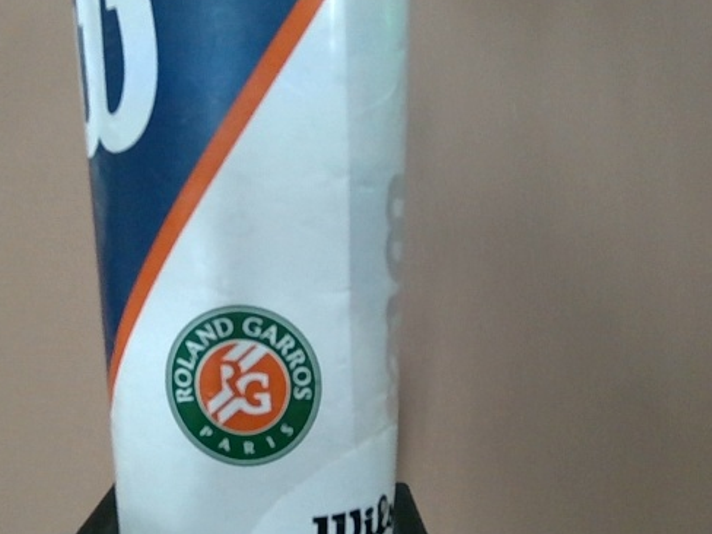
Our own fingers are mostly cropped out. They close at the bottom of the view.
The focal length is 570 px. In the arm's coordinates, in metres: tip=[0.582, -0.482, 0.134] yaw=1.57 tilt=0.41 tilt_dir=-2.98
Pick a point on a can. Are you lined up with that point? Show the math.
Can: at (242, 78)
Where the gripper would land: (262, 528)
Gap right in the image ≈ 0.011 m (measured parallel to the ground, though from here the point appears left of the landing spot)
Gap up in the image ≈ 0.074 m
Image right, in the arm's axes = (cos(yaw), sin(yaw)) = (cos(1.57), sin(1.57)) = (0.001, 1.000)
Image up, in the arm's axes = (-sin(yaw), cos(yaw)) = (-1.000, 0.001)
Move = gap right · image right + gap up · image up = 0.011 · (0.001, 1.000) + 0.074 · (-1.000, 0.001) = (-0.074, 0.011) m
Target = tip + move = (0.582, -0.482) + (-0.074, 0.011) = (0.508, -0.471) m
Length of the move = √((-0.074)² + 0.011²) = 0.075 m
Lined up (within 0.02 m)? 0.075 ≥ 0.02, so no
